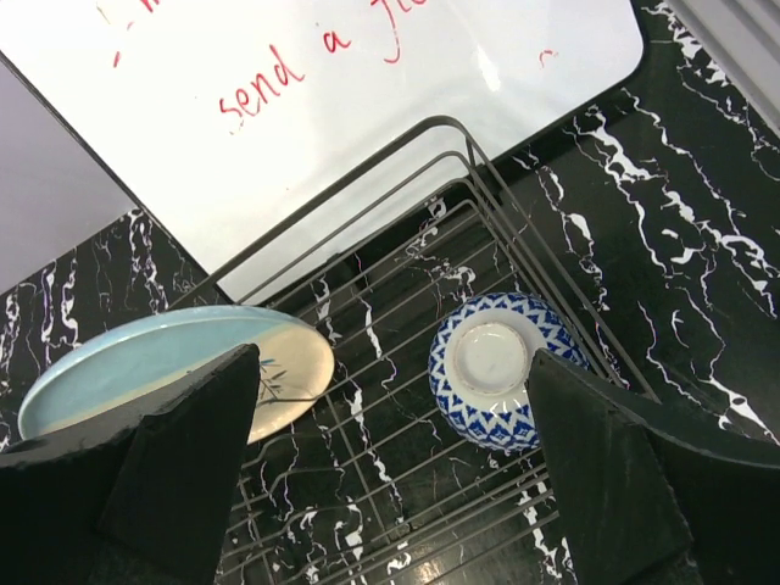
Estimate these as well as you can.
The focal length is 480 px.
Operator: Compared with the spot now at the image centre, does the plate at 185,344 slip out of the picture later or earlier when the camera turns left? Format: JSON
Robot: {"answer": "later"}
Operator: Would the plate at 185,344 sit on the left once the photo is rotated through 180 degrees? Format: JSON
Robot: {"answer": "no"}
